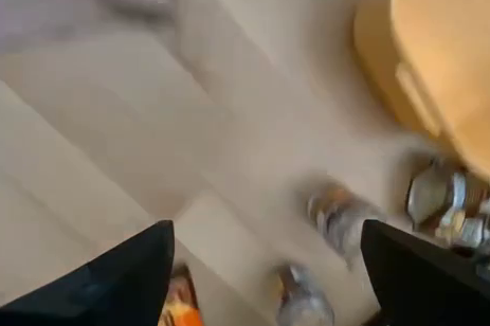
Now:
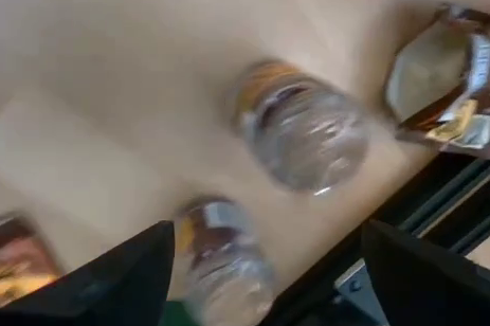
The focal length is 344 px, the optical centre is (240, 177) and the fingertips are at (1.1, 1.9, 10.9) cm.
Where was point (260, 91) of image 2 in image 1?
[328, 202]
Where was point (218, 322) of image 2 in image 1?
out of view
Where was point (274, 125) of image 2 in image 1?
[335, 221]
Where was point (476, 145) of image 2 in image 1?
[473, 242]
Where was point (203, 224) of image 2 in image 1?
[289, 278]
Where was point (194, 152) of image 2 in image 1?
[284, 233]
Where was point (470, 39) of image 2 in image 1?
[450, 176]
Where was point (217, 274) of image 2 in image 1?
[299, 308]
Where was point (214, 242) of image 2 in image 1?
[296, 289]
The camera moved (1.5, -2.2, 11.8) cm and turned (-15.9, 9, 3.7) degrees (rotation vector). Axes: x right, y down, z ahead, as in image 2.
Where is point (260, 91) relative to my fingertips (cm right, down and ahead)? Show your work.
In image 1: (328, 202)
Lens distortion: small
Without the rotation = (328, 202) rotated by (15.9, -9, -3.7) degrees = (271, 102)
Shift in x = 271 - 260 = 11 px
Pixels from centre = 271 - 240 = 31 px
Depth = (focal length * move right - pixels from centre * move ahead) / shift = (344 * 1.5 - 31 * 11.8) / 11 = (516 - 365.8) / 11 = 150.2 / 11 = 13.7 cm
Right of the camera = (x - centre x) * depth / focal length = (260 - 240) * 13.7 / 344 = 0.8 cm
Down from the camera = (y - centre y) * depth / focal length = (91 - 177) * 13.7 / 344 = -3.4 cm
From the fingertips = (right, down, depth) - fingertips = (0.8, -3.4, 13.7) - (1.1, 1.9, 10.9) = (-0.3, -5.3, 2.8) cm
Between the fingers? no
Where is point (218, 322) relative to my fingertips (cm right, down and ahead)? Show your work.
In image 1: out of view, so can't triangulate
Estimated depth ≈ 14.6 cm
Right of the camera = (x - centre x) * depth / focal length = (218 - 240) * 14.6 / 344 = -0.9 cm
Down from the camera = (y - centre y) * depth / focal length = (322 - 177) * 14.6 / 344 = 6.2 cm
From the fingertips = (right, down, depth) - fingertips = (-0.9, 6.2, 14.6) - (1.1, 1.9, 10.9) = (-2.0, 4.3, 3.7) cm
Between the fingers? no
